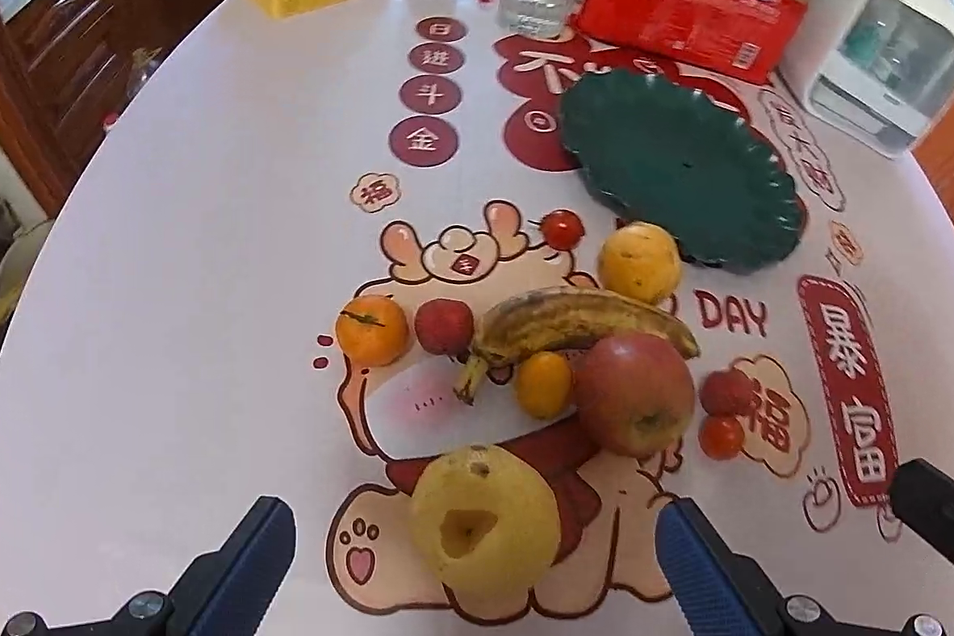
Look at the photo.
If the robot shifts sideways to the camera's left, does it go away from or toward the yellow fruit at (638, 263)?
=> away from
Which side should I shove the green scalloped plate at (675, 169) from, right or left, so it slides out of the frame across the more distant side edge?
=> right
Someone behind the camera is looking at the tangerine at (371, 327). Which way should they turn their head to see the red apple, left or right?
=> right
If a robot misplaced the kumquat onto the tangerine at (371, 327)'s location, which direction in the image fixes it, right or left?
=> right
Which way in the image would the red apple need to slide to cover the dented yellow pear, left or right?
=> left
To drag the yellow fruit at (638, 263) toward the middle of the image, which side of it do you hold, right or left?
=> left
